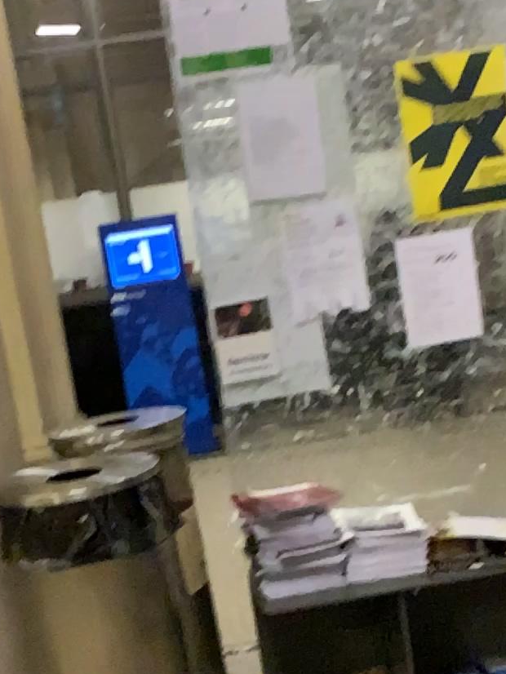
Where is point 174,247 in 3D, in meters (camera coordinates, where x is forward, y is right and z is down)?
(3.40, -0.20, -0.23)

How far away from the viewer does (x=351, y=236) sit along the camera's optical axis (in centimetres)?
353

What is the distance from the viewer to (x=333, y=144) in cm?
349

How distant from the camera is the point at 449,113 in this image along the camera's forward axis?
11.5 ft

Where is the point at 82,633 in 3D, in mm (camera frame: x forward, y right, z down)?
(2625, -350, 608)

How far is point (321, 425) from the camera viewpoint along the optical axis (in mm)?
3583

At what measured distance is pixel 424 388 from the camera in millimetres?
3593

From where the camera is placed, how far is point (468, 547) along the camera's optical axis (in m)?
3.55

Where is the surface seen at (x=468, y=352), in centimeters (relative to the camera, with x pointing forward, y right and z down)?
(359, 59, 4)

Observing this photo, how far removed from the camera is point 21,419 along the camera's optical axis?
10.4ft

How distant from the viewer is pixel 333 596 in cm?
339

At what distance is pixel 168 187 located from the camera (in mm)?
3443
